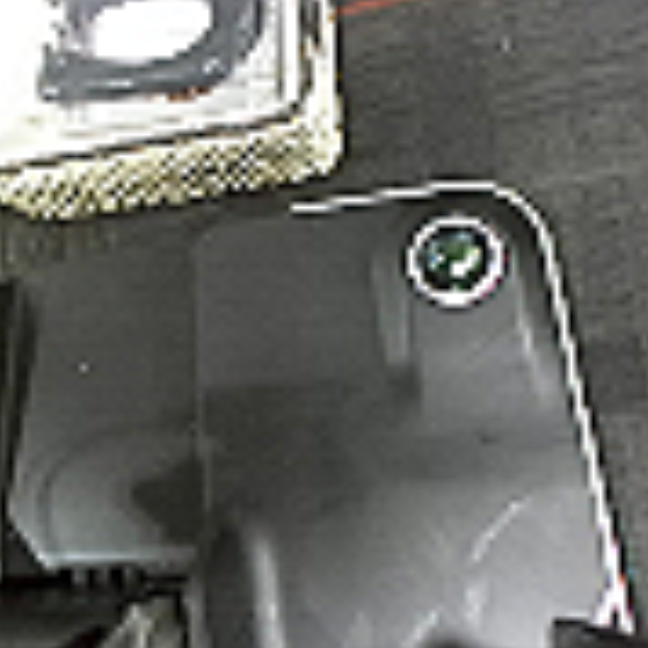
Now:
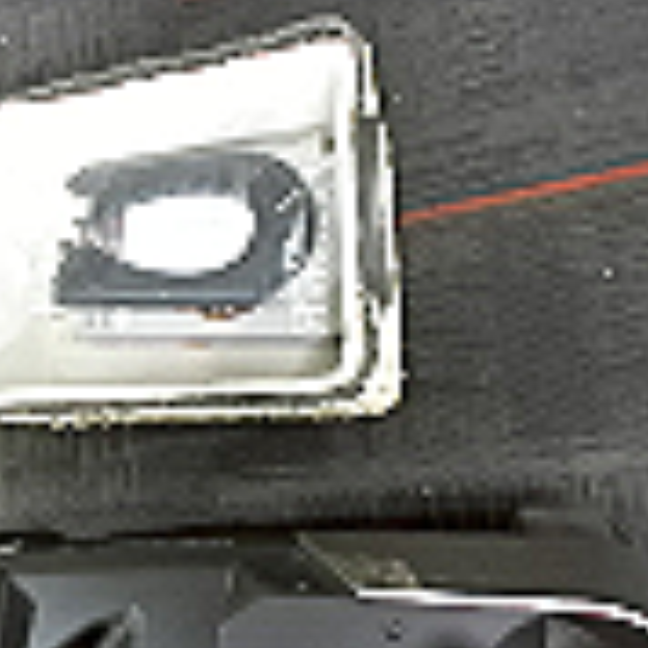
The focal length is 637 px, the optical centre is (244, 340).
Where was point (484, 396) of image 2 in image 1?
[409, 155]
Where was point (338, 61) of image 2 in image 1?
out of view
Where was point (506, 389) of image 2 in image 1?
[426, 146]
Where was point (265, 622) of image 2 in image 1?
[225, 237]
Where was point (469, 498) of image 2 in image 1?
hidden
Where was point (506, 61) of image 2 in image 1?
out of view
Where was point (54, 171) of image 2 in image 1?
out of view
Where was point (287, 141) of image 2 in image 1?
out of view
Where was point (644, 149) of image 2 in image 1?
out of view
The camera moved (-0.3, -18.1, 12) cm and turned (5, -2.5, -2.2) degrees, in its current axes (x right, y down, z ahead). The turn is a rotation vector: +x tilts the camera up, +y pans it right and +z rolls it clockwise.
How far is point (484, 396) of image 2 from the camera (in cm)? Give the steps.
In image 1: (409, 155)
Lens distortion: small
With the camera's turn undone = (409, 155) rotated by (-5, 2.5, 2.2) degrees = (441, 219)
Shift in y = 219 - 396 = -177 px
Pixels from centre = 219 - 340 = -121 px
Depth = (focal length * move down - pixels from centre * move ahead) / shift = (637 * (-18.1) - (-121) * 12) / (-177) = (-11529.7 - (-1452)) / (-177) = -10077.7 / (-177) = 56.9 cm
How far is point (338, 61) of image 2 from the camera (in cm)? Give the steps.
In image 1: out of view, so can't triangulate
Depth: about 48.6 cm
